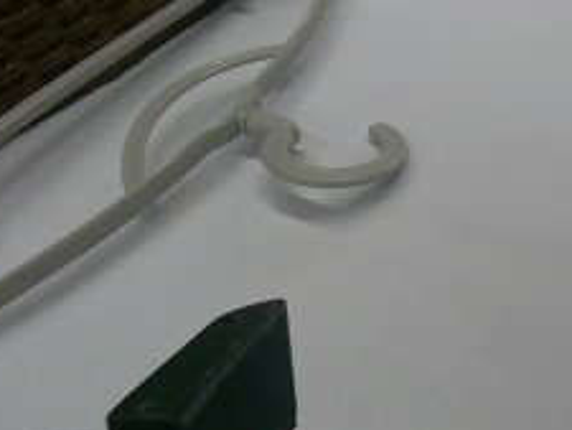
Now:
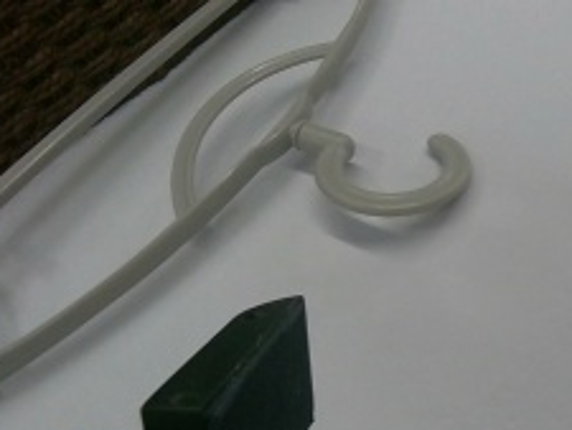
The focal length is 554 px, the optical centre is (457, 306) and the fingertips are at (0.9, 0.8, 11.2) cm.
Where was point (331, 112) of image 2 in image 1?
[279, 105]
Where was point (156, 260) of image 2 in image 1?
[102, 233]
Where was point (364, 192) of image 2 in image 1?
[308, 167]
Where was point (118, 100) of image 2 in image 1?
[70, 91]
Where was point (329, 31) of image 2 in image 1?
[280, 36]
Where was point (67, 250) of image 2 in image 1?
[12, 229]
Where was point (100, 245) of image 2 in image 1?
[46, 223]
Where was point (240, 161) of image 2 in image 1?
[188, 144]
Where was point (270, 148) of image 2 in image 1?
[219, 134]
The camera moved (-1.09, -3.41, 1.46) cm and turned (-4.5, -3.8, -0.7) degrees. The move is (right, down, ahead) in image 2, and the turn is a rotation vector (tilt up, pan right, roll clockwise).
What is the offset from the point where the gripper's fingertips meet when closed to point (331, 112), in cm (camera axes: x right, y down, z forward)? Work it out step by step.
Same point in image 1: (279, 105)
Lens distortion: small
Without the rotation = (279, 105) rotated by (4.5, 3.8, 0.7) degrees = (316, 57)
Parallax in y = 57 - 112 = -55 px
Pixels from centre = 57 - 306 = -249 px
Depth = (focal length × move down - pixels from centre × move ahead) / parallax = (554 × (-3.41) - (-249) × 1.46) / (-55) = (-1889.14 - (-363.54)) / (-55) = -1525.6 / (-55) = 27.7 cm
Right of the camera = (x - centre x) × depth / focal length = (331 - 457) × 27.7 / 554 = -6.3 cm
Down from the camera = (y - centre y) × depth / focal length = (112 - 306) × 27.7 / 554 = -9.7 cm
From the fingertips = (right, down, depth) - fingertips = (-6.3, -9.7, 27.7) - (0.9, 0.8, 11.2) = (-7.2, -10.5, 16.5) cm
Between the fingers? no
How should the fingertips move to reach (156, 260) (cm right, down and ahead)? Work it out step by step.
Same point in image 1: (102, 233)
Lens distortion: small
Without the rotation = (102, 233) rotated by (4.5, 3.8, 0.7) degrees = (149, 188)
Parallax in y = 188 - 260 = -72 px
Pixels from centre = 188 - 306 = -118 px
Depth = (focal length × move down - pixels from centre × move ahead) / parallax = (554 × (-3.41) - (-118) × 1.46) / (-72) = (-1889.14 - (-172.28)) / (-72) = -1716.86 / (-72) = 23.8 cm
Right of the camera = (x - centre x) × depth / focal length = (156 - 457) × 23.8 / 554 = -12.9 cm
Down from the camera = (y - centre y) × depth / focal length = (260 - 306) × 23.8 / 554 = -2.0 cm
From the fingertips = (right, down, depth) - fingertips = (-12.9, -2.0, 23.8) - (0.9, 0.8, 11.2) = (-13.8, -2.8, 12.6) cm
Between the fingers? no
